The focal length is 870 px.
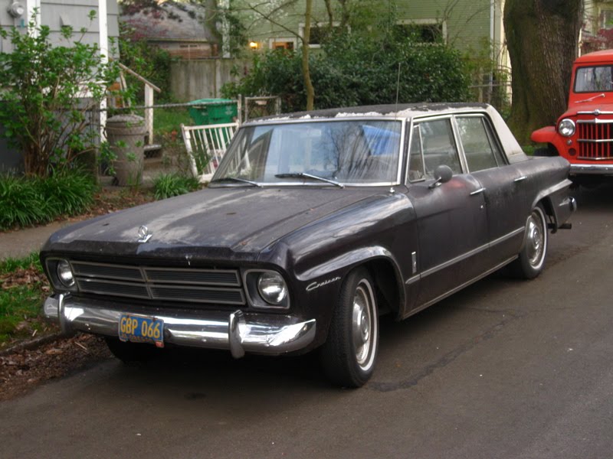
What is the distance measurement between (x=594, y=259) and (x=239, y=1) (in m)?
20.5

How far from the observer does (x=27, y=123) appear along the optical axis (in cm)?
1060

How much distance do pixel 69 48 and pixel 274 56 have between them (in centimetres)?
553

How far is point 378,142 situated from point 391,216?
81 cm

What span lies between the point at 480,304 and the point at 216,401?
2793mm

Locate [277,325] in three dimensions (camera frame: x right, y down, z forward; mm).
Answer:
(-153, 511, 4625)

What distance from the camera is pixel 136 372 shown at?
5.71 m

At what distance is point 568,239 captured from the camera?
976 cm

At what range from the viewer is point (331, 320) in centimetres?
489

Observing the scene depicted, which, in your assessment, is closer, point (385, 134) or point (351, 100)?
point (385, 134)

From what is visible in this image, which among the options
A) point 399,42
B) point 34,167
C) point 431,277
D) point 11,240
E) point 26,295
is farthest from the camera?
point 399,42

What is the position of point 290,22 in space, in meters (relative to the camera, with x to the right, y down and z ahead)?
(-0.53, -6.67, 28.02)

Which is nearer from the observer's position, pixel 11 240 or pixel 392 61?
pixel 11 240

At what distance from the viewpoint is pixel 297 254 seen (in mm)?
4637

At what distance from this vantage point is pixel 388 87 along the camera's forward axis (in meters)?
16.3

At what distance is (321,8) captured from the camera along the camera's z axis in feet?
86.5

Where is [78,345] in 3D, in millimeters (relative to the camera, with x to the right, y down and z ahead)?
(-1657, 844, 6332)

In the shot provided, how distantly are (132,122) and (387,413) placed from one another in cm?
845

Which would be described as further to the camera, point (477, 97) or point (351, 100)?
point (477, 97)

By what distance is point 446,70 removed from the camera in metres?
17.4

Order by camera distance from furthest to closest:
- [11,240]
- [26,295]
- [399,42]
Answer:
1. [399,42]
2. [11,240]
3. [26,295]

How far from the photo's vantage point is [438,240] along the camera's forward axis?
593 cm

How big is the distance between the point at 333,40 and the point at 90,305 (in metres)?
13.1
